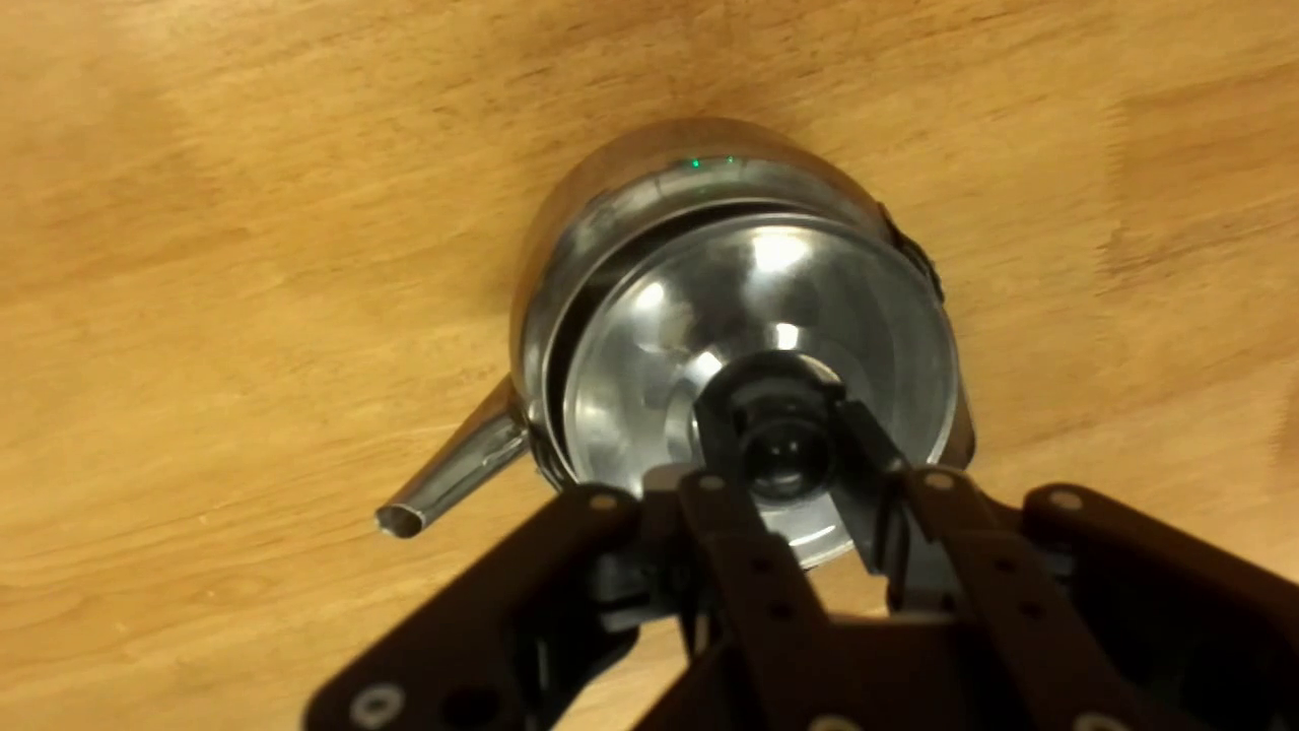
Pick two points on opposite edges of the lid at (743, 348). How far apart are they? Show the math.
Actual size ≈ 8.8 cm
Endpoints: (570, 368), (948, 325)
Size in the image = √((948 − 570)² + (368 − 325)²) = 380 px
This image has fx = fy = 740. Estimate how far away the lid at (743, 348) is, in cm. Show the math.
Distance = focal length × actual size / size in the image = 740 × 8.8 / 380 = 17.1 cm
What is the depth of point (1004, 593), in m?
0.092
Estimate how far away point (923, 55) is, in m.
0.227
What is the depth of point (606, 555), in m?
0.114
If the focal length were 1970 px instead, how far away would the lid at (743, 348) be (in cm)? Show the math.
Distance = focal length × actual size / size in the image = 1970 × 8.8 / 380 = 45.6 cm
